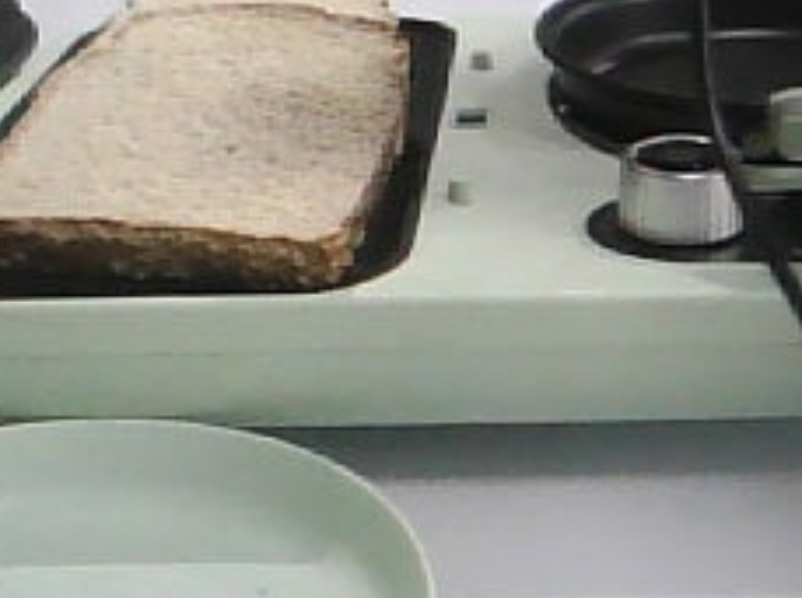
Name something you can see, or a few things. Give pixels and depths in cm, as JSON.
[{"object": "black round frying pan", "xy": [719, 43], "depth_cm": 64.0}]
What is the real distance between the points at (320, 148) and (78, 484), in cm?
11.0
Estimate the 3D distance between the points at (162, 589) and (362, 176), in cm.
12.2
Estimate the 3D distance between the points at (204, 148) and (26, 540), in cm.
11.5
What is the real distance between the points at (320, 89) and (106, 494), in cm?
13.6
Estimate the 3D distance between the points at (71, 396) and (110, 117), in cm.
9.3
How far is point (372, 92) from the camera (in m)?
0.499
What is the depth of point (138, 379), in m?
0.426
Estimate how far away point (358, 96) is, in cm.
49.8
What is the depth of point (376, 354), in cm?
42.7
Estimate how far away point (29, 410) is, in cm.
43.2
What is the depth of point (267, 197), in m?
0.446
